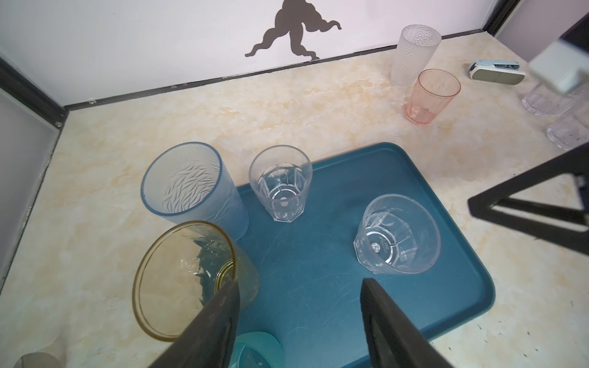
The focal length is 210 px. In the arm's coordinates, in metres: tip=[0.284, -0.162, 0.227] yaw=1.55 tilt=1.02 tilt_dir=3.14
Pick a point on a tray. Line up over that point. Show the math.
Tray: at (305, 305)
Spot straight below the gripper: (300, 306)
Gap right in the image ≈ 0.007 m
Gap up in the image ≈ 0.000 m
Image right, in the arm's axes = (cos(yaw), sin(yaw)) = (cos(1.55), sin(1.55)) = (0.021, 1.000)
Image up, in the arm's axes = (-sin(yaw), cos(yaw)) = (-1.000, 0.021)
Move = gap right * image right + gap up * image up = 0.007 * (0.021, 1.000) + 0.000 * (-1.000, 0.021) = (0.000, 0.007) m
New position = tip + move = (0.284, -0.162) + (0.000, 0.007) = (0.284, -0.155) m
Length of the move = sqrt(0.000^2 + 0.007^2) = 0.007 m
Lined up before moving (within 0.02 m)? 0.007 < 0.02, so yes
